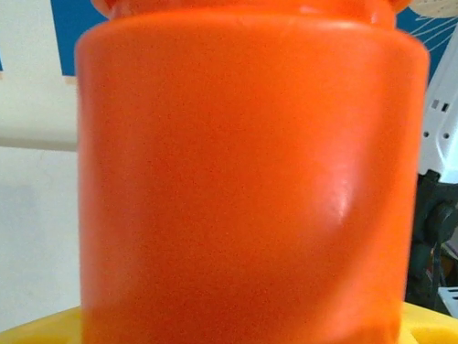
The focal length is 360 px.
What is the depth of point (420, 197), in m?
0.355
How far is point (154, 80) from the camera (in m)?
0.047
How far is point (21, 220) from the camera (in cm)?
48.9
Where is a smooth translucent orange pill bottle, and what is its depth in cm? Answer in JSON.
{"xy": [252, 88], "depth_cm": 4.6}
